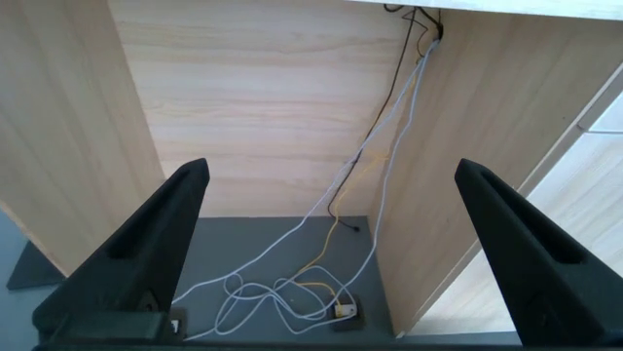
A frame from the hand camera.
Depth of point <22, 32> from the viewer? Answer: 0.487 m
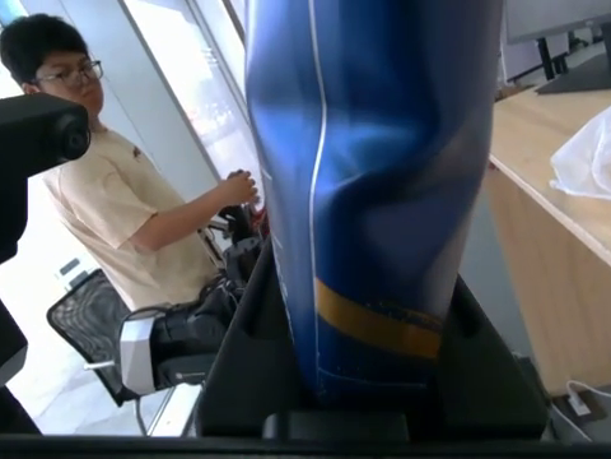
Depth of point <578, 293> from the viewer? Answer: 1.165 m
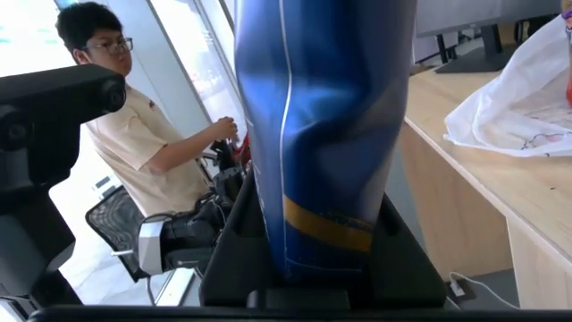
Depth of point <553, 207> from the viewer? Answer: 0.329 m
